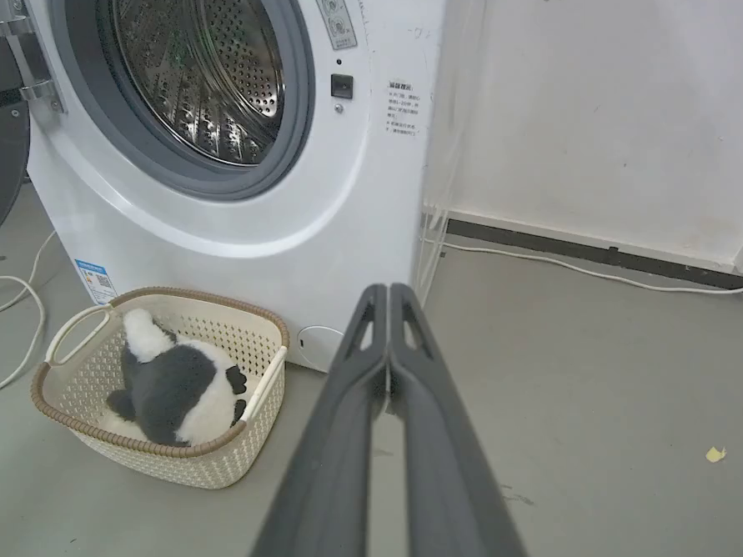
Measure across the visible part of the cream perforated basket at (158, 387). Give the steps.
True size ~ 25.5 cm
Endpoints: (131, 468), (191, 291)
Apparent size = sqrt((191 - 131)**2 + (468 - 291)**2) = 187 px
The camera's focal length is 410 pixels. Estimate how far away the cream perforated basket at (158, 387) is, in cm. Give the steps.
Distance from the camera = focal length * true size / apparent size = 410 * 25.5 / 187 = 55.9 cm
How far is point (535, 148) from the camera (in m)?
0.885
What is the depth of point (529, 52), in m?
0.785
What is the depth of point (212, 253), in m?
0.587
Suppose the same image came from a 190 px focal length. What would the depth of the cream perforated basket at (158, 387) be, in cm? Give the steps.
Distance from the camera = focal length * true size / apparent size = 190 * 25.5 / 187 = 25.9 cm
